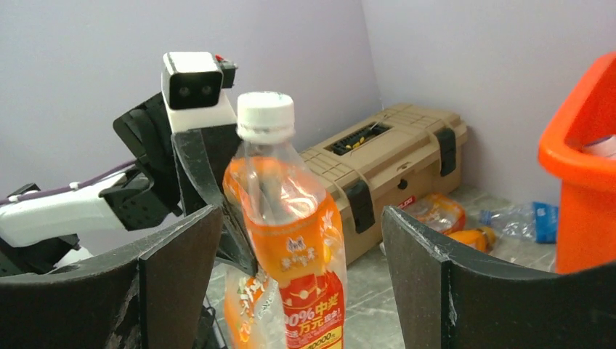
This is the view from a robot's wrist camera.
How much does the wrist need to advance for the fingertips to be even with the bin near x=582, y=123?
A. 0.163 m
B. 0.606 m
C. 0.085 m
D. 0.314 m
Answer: A.
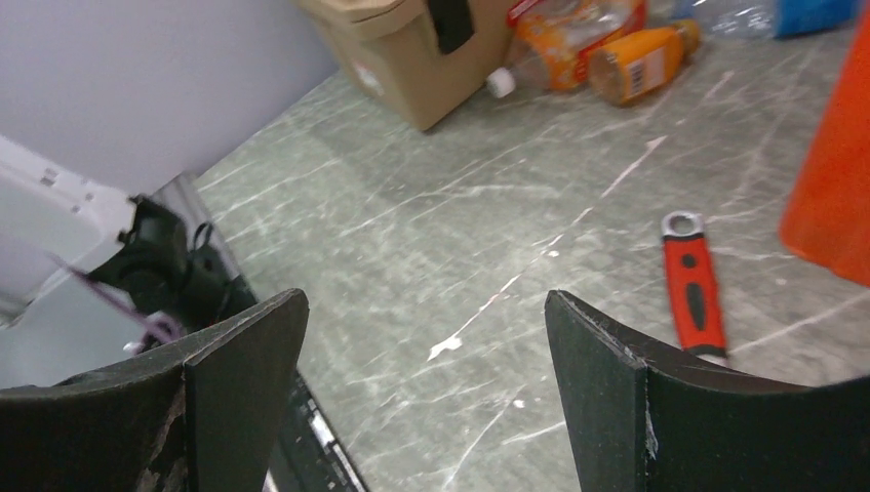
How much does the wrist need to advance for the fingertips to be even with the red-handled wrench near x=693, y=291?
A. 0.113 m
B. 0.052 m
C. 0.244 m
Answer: A.
